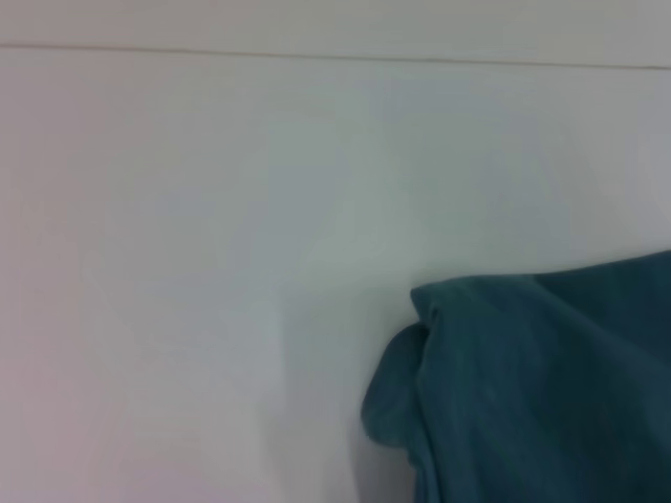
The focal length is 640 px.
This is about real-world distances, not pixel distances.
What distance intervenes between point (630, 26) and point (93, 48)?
325mm

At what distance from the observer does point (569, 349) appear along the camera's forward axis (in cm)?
26.1

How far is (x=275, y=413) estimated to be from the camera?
233 millimetres

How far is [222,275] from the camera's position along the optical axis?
26.0cm

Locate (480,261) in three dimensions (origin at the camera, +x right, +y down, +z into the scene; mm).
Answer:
(68, 3, 286)

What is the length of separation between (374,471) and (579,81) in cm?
26.0

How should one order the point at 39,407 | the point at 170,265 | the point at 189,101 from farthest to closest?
the point at 189,101
the point at 170,265
the point at 39,407

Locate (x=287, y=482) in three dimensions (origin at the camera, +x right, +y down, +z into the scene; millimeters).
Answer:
(-14, 78, 221)

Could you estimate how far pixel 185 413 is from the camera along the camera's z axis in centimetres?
22.7

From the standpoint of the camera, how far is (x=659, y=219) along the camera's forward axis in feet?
1.050

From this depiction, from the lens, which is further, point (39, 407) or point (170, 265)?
point (170, 265)

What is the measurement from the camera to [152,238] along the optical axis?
264mm

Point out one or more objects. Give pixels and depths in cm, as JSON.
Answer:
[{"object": "shirt", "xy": [524, 389], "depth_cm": 24.9}]

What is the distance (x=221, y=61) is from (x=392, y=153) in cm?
10.0

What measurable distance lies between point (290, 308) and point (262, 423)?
48mm

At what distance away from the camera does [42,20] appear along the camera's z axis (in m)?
0.319

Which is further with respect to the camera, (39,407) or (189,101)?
(189,101)

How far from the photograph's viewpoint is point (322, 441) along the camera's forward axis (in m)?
0.231
